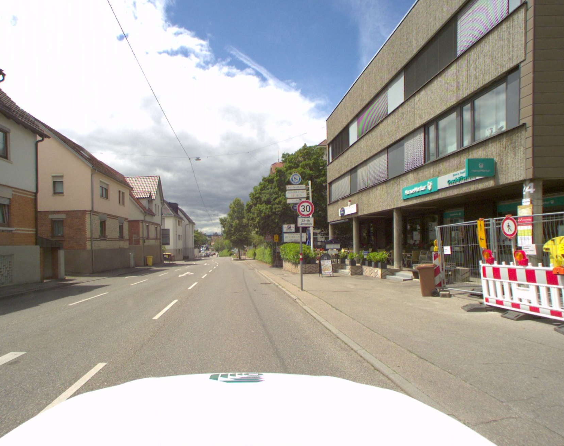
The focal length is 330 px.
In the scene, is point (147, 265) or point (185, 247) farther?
point (185, 247)

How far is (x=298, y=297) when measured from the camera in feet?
33.5

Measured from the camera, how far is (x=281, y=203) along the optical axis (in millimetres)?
27225

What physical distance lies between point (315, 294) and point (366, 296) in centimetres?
154

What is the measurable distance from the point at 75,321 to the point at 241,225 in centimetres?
5283

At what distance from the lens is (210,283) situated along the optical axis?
1558 centimetres

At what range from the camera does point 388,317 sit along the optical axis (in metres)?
7.39

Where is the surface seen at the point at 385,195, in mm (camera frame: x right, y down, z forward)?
(4909, -1287, 17298)

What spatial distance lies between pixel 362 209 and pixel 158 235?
30.5 meters

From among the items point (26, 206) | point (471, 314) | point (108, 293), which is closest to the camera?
point (471, 314)

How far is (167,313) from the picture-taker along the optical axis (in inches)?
309

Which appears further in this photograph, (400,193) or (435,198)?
(400,193)

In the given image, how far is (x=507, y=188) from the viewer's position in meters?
11.3

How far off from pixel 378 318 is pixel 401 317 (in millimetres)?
546

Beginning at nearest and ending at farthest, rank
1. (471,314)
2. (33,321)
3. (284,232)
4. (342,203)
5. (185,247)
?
(33,321) → (471,314) → (342,203) → (284,232) → (185,247)

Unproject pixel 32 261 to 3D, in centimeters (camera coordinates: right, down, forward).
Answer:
(-1240, 185, 1458)

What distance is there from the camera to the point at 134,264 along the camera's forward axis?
31031mm

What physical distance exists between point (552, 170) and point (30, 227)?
19835mm

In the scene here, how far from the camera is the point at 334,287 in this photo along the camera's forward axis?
496 inches

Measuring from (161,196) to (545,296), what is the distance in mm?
41797

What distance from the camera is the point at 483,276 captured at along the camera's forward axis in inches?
327

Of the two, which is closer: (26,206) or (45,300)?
(45,300)

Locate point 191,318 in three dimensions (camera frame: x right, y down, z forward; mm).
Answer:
(-2109, 2180, 7250)
